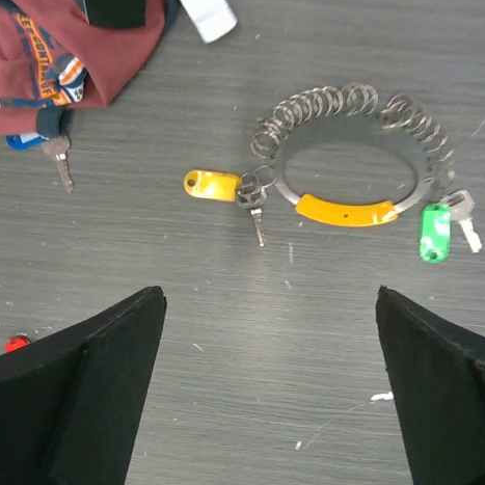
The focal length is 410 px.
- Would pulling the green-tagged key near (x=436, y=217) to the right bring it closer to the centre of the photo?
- no
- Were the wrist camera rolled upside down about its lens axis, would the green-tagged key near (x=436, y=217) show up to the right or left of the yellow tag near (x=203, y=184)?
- left
